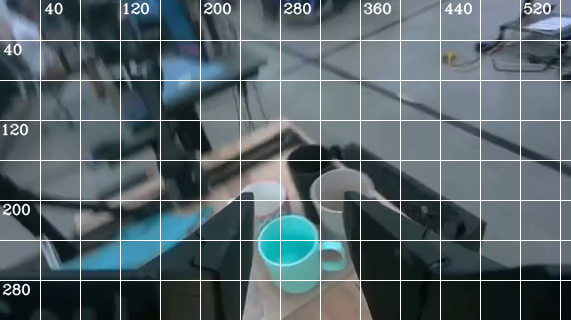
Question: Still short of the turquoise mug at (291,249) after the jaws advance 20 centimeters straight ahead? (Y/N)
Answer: Y

